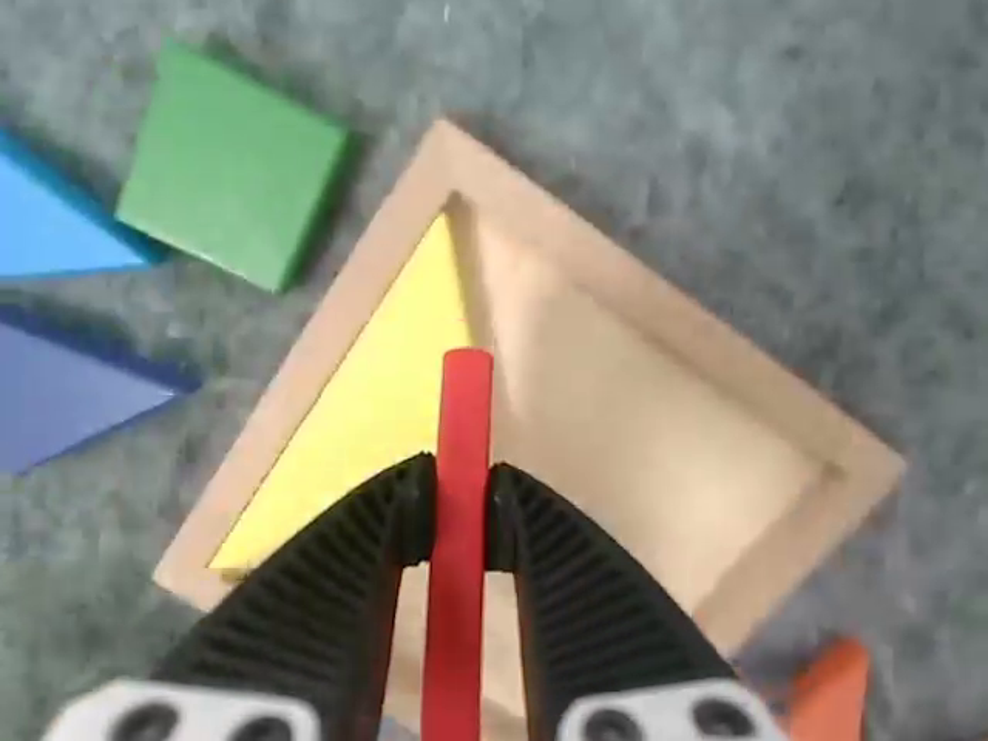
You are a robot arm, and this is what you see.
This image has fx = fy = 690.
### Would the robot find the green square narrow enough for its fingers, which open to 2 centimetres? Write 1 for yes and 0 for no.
0

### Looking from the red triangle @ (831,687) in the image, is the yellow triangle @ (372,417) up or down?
Up

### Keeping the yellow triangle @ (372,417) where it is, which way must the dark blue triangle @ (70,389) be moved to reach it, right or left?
Right

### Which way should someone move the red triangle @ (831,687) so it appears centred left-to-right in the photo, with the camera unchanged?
Left

